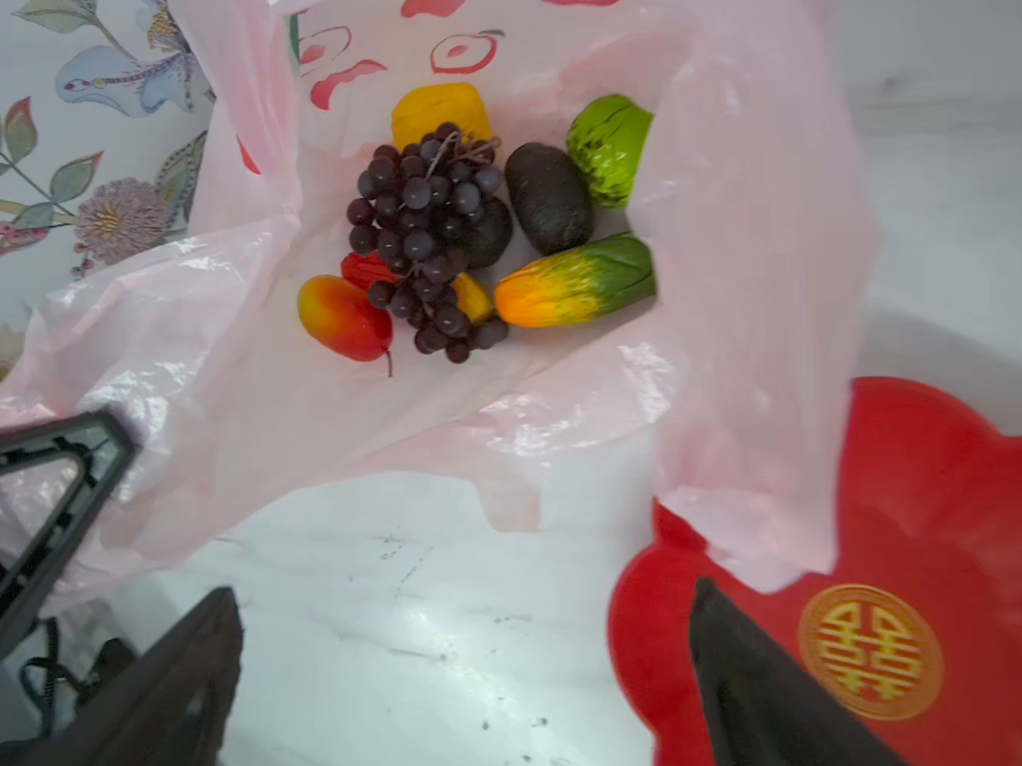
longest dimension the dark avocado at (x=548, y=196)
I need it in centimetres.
7.4 centimeters
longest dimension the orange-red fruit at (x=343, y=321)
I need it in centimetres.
7.5 centimeters
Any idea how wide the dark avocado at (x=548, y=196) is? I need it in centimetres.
4.9 centimeters
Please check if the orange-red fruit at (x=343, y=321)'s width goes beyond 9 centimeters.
No
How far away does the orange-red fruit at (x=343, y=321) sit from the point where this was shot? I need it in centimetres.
35.8 centimeters
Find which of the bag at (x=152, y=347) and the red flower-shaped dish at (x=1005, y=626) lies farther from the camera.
The red flower-shaped dish
